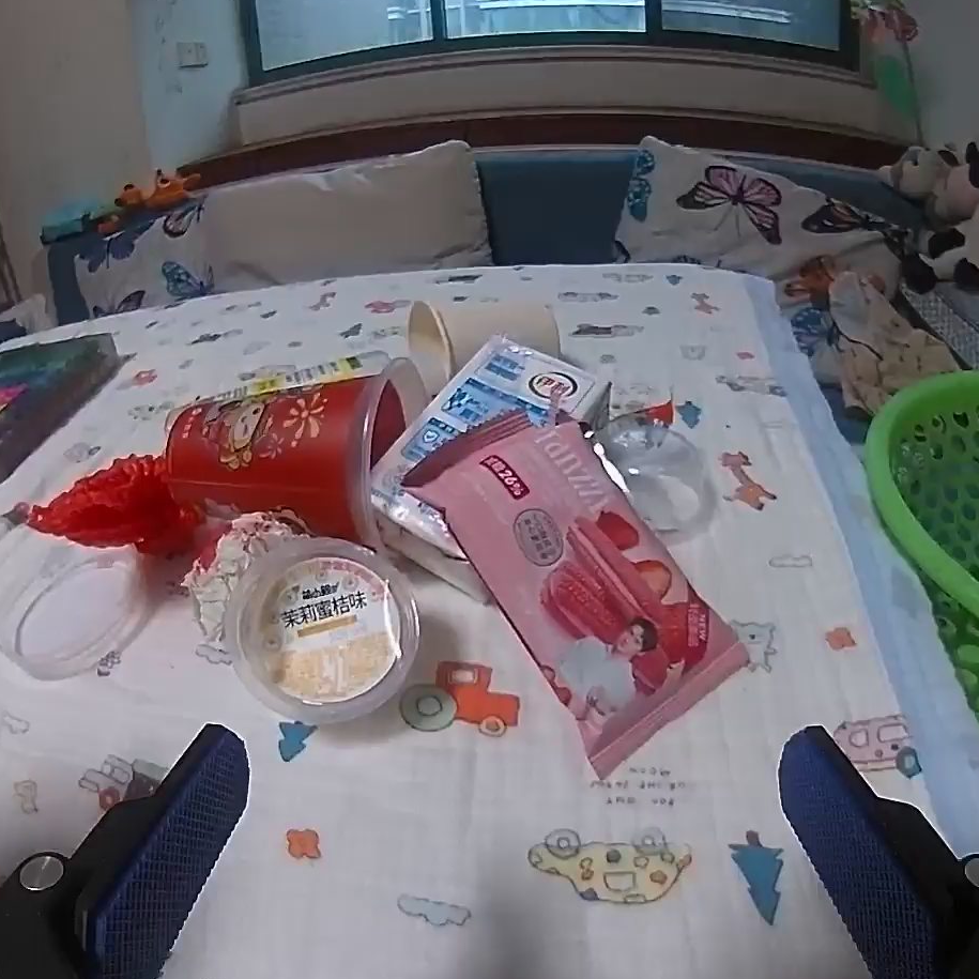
the pink wrapper max extent - 127 millimeters
the pink wrapper distance from lens - 222 millimeters
the cartoon-print cloth depth (from camera) - 178 millimeters
